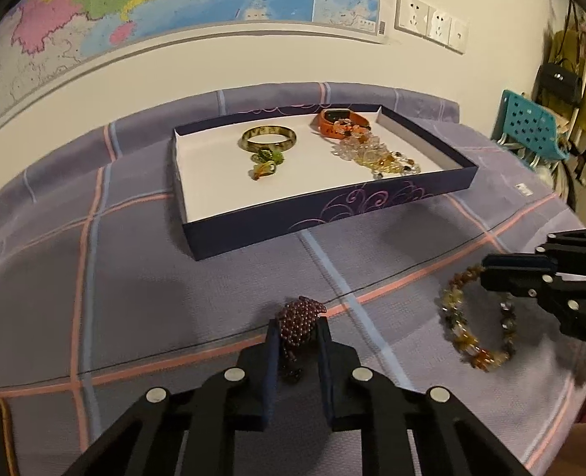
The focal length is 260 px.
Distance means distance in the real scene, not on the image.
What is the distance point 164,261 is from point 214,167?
0.120 m

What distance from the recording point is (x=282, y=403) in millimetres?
100

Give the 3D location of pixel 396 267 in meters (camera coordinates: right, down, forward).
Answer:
(0.070, 0.019, 0.161)

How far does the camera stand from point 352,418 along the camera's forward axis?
0.198 feet

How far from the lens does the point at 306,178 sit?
0.745ft

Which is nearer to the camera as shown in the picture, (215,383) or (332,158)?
(215,383)

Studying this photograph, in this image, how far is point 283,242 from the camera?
6.80 inches

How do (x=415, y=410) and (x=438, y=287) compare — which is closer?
(x=415, y=410)

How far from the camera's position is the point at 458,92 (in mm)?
499

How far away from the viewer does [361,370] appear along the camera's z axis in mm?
75

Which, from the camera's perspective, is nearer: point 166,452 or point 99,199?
point 166,452

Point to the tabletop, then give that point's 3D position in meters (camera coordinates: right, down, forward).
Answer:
(136, 276), at (-0.105, 0.023, 0.146)

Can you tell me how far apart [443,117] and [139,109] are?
25.34 inches

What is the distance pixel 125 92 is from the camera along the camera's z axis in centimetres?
26.3

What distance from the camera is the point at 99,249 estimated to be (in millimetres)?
161

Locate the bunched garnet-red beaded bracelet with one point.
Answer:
(299, 315)

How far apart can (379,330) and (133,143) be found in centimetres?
37.6

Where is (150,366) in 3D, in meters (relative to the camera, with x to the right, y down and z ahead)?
(-0.076, 0.066, 0.106)

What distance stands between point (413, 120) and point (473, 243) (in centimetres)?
30.8
